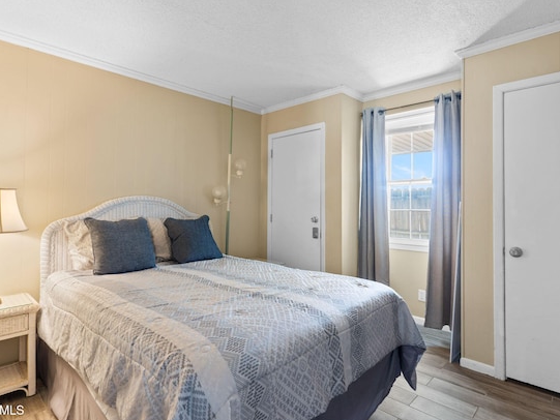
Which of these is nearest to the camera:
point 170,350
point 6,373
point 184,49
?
point 170,350

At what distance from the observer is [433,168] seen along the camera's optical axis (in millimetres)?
3318

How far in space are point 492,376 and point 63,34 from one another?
4.08m

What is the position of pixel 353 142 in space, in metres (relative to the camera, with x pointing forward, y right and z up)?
(3.75, 0.81, 0.76)

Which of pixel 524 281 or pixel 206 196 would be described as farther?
pixel 206 196

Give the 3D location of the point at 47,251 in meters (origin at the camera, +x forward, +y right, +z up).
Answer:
(2.41, -1.77, -0.32)

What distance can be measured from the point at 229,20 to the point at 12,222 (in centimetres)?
198

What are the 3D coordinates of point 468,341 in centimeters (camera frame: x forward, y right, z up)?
(270, 147, -104)

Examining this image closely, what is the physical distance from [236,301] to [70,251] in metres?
1.63

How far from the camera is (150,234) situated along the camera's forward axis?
2.77 metres

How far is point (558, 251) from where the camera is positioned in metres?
2.33

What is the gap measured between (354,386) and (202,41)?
2.54 metres

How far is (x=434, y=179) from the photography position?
10.8 feet

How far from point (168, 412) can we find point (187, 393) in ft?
0.31

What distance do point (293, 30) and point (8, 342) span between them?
3074 millimetres

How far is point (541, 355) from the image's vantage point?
7.83 feet

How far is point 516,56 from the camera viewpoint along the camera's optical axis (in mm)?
2528

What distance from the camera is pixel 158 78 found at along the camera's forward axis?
3213 mm

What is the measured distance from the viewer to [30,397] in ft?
6.85

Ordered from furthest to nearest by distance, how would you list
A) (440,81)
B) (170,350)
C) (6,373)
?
(440,81) → (6,373) → (170,350)

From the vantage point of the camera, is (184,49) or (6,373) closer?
(6,373)

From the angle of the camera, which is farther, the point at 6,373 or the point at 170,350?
the point at 6,373

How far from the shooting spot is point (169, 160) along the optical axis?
335 cm
